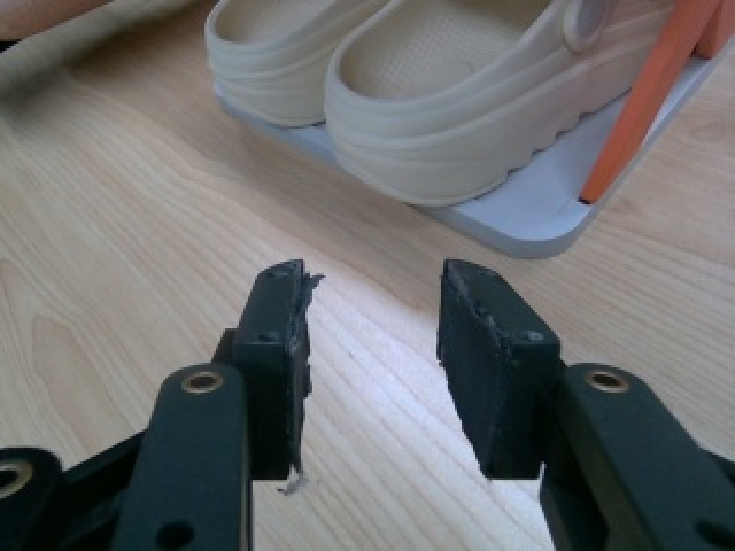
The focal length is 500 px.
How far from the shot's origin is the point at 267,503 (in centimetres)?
17.7

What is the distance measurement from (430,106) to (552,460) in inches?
5.63

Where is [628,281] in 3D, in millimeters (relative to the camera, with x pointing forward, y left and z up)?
(202, -102, -2)

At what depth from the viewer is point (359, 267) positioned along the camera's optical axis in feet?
0.748

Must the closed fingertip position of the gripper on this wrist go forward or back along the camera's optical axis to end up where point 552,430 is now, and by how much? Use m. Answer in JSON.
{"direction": "back", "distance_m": 0.038}

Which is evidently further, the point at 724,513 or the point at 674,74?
the point at 674,74

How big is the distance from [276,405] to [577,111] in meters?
0.206

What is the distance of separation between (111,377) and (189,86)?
0.217 meters

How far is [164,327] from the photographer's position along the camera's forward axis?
22.8 cm

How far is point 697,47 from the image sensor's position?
0.784ft

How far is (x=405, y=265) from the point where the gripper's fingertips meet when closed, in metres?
0.113

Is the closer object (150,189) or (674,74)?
(674,74)

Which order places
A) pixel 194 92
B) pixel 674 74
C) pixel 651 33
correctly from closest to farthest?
pixel 674 74, pixel 651 33, pixel 194 92

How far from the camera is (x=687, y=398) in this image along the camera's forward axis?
0.572ft

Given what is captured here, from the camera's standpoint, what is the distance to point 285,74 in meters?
0.244

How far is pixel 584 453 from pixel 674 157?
21.5 cm

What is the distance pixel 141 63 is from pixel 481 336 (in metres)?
0.386

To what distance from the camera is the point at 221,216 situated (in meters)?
0.262

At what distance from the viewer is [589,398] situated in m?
0.067

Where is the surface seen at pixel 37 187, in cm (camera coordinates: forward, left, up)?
(30.7, 21.3, 5.7)

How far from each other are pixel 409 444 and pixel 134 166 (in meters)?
0.238

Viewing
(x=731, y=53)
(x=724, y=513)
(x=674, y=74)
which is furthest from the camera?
(x=731, y=53)

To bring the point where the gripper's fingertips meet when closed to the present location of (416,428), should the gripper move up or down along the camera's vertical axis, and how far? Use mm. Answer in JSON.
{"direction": "down", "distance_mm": 49}

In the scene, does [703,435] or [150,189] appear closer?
[703,435]

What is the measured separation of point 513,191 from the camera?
0.731 ft

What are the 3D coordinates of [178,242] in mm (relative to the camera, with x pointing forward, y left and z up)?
(257, 100, 18)

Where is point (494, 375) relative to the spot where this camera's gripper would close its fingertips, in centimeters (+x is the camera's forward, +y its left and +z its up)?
(-3.5, -1.8, -0.9)
